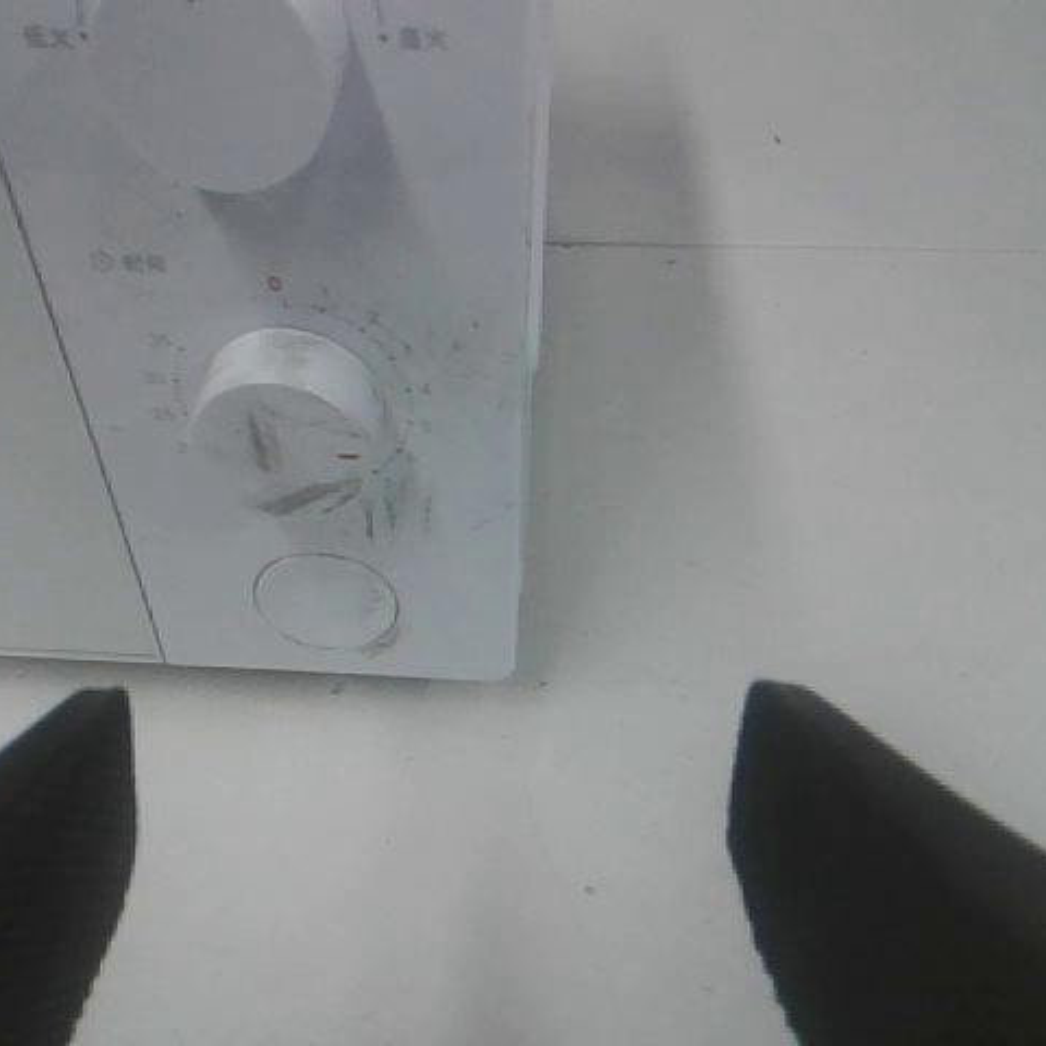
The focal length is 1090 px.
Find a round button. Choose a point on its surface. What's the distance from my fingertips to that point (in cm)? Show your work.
Where the fingertips would meet: at (432, 763), depth ≈ 12.0 cm
Round button: at (327, 604), depth ≈ 26.7 cm
Forward = object depth − fingertip depth = 26.7 − 12.0 = 14.7 cm
Right of the fingertips ≈ -2.5 cm
Down from the fingertips ≈ -0.1 cm
Total distance = √(forward² + right² + down²) = √(14.7² + (-2.5)² + (-0.1)²) = 14.9 cm
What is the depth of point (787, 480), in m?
0.37
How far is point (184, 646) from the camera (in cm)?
28.5
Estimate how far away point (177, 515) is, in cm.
25.1
